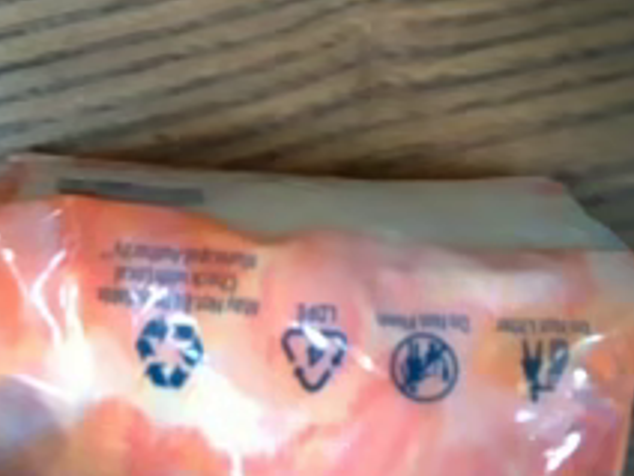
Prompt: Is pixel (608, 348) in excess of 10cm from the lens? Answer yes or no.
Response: No.

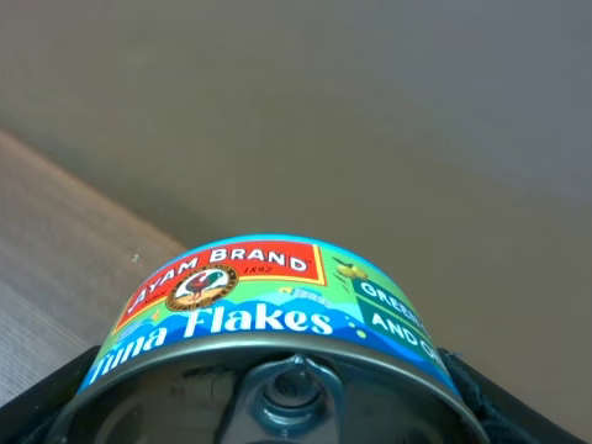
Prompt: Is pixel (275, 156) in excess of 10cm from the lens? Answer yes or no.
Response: Yes.

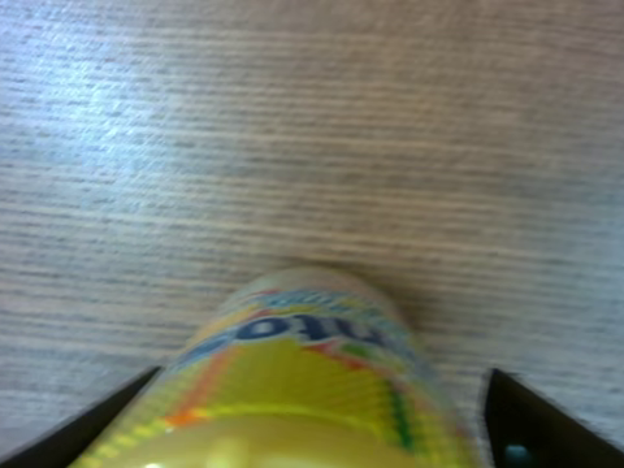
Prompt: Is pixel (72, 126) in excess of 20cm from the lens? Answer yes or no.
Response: No.

